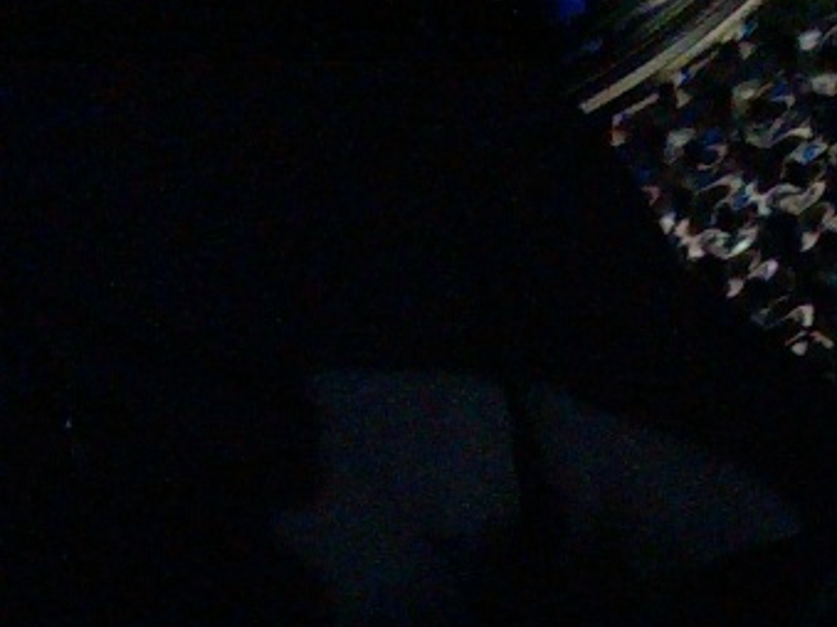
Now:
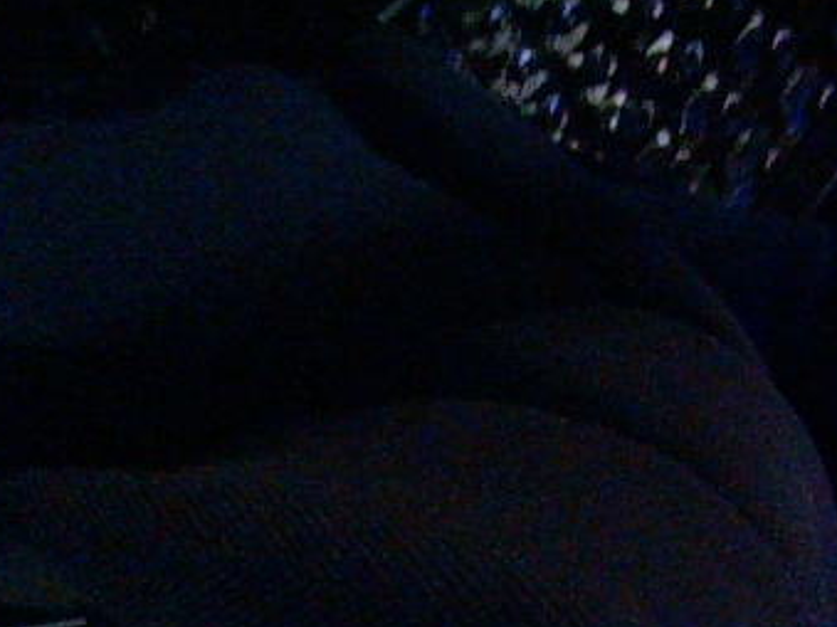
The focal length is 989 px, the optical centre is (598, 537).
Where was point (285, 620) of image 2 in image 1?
moved
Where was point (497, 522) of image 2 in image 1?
moved
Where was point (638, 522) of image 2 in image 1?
moved
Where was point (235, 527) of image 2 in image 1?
moved
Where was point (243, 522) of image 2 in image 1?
moved
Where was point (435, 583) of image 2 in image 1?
moved
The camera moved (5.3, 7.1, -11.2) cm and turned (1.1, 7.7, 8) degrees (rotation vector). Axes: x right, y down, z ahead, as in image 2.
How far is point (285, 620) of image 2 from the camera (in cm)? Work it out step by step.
Match in image 1: it moved, so can't triangulate
Depth ≈ 6.8 cm
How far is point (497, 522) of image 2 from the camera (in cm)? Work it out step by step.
Match in image 1: it moved, so can't triangulate
Depth ≈ 6.9 cm
